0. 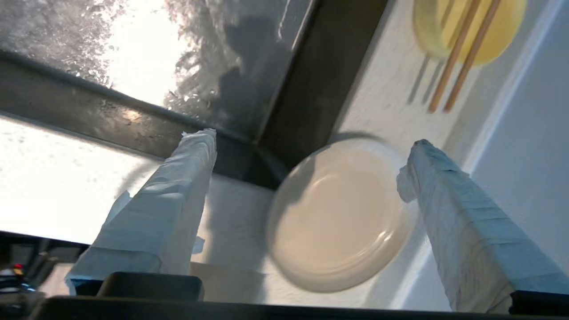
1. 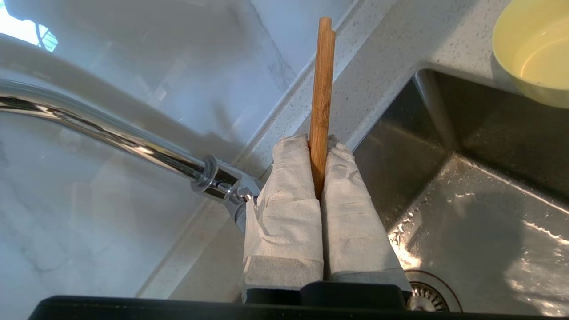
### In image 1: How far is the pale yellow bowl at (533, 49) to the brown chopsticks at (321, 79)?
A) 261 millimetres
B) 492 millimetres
A

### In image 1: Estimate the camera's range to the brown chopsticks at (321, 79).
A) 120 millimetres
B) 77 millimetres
A

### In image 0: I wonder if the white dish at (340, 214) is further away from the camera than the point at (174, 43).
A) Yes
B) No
B

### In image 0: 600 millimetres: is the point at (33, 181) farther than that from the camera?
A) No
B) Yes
A

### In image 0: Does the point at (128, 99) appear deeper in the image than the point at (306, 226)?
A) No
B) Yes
B

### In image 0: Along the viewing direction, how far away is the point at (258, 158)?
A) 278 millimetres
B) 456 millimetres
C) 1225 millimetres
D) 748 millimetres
B

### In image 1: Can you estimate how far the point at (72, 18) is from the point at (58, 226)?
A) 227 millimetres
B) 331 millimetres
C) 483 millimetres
A

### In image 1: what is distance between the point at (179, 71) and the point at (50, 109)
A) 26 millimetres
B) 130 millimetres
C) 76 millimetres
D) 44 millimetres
B

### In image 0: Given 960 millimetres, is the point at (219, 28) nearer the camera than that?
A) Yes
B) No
A

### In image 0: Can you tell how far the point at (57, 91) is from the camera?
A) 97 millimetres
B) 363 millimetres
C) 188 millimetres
B

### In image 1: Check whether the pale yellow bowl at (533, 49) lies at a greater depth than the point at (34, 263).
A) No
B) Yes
A

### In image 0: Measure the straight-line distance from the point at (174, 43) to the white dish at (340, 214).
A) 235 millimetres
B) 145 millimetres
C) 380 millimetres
C

